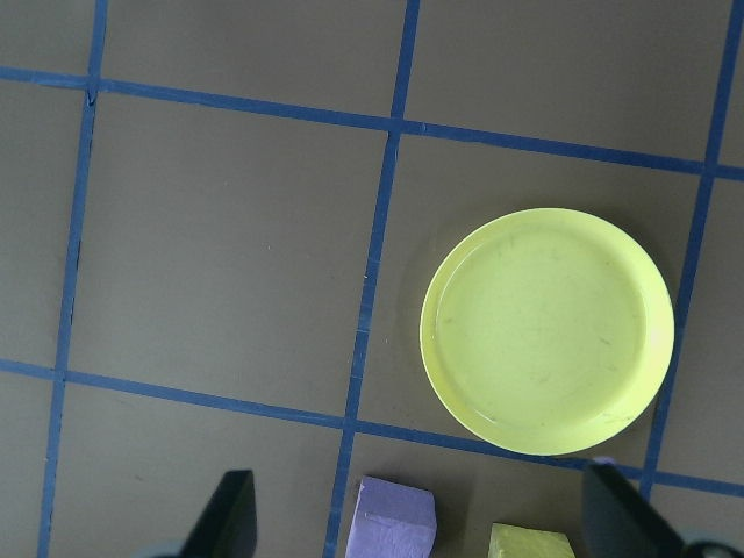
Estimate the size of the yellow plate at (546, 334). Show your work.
Physical size: about 18.4 cm
Opposite edges: (458, 419), (635, 242)
Size in the image = sqrt((635 - 458)^2 + (419 - 242)^2) = 250 px
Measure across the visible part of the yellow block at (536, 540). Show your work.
Physical size: about 6.1 cm
Opposite edges: (491, 540), (567, 540)
Size in the image = 567 - 491 = 76 px
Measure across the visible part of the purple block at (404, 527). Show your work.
Physical size: about 5.8 cm
Opposite edges: (353, 516), (435, 534)
Size in the image = sqrt((435 - 353)^2 + (534 - 516)^2) = 84 px
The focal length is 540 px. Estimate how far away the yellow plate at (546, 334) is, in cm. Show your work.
Depth = focal length * physical size / size in the image = 540 * 18.4 / 250 = 39.7 cm
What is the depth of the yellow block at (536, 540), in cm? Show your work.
Depth = focal length * physical size / size in the image = 540 * 6.1 / 76 = 43.3 cm
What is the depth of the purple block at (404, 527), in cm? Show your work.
Depth = focal length * physical size / size in the image = 540 * 5.8 / 84 = 37.3 cm
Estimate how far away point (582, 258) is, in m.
0.406
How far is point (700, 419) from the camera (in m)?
0.413
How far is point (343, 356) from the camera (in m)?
0.427
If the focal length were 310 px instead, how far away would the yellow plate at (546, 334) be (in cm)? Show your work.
Depth = focal length * physical size / size in the image = 310 * 18.4 / 250 = 22.8 cm
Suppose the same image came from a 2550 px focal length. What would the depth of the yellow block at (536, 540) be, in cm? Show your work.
Depth = focal length * physical size / size in the image = 2550 * 6.1 / 76 = 204.7 cm
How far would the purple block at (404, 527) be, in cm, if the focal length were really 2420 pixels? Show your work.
Depth = focal length * physical size / size in the image = 2420 * 5.8 / 84 = 167.1 cm
